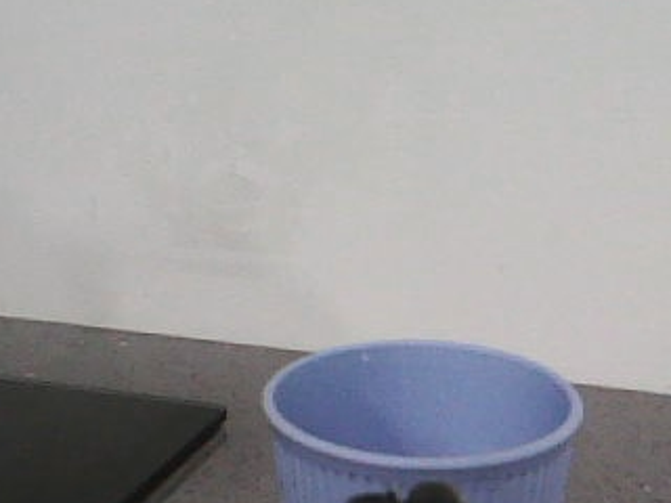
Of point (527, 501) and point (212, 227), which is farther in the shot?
point (212, 227)

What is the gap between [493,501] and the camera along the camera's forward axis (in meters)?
0.23

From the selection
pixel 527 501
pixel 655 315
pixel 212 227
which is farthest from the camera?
pixel 212 227

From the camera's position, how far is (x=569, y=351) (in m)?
0.55

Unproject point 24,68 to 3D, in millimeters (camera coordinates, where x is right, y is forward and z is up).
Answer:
(-178, 612, 105)

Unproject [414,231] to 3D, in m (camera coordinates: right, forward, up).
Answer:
(0.043, 0.562, 0.011)

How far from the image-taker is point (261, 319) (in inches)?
23.61

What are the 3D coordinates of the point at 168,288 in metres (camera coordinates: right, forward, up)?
(-0.098, 0.613, -0.022)

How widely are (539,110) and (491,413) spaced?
27.2 cm

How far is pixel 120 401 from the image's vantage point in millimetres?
506

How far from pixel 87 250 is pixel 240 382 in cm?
14.3

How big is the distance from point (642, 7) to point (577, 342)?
0.18 metres

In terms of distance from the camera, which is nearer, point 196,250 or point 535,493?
point 535,493

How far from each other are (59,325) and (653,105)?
1.209 feet

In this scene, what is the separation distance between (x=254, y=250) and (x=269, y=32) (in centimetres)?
12.1

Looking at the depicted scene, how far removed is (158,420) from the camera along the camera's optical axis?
486mm

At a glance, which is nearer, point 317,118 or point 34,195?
point 317,118

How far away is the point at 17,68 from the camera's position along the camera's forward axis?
0.61m

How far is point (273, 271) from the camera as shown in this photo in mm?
591

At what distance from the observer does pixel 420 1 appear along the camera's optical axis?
539 millimetres

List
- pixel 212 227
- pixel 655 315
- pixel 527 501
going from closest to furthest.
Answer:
pixel 527 501, pixel 655 315, pixel 212 227

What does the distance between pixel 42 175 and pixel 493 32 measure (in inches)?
10.93

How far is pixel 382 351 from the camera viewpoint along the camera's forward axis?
30.1cm
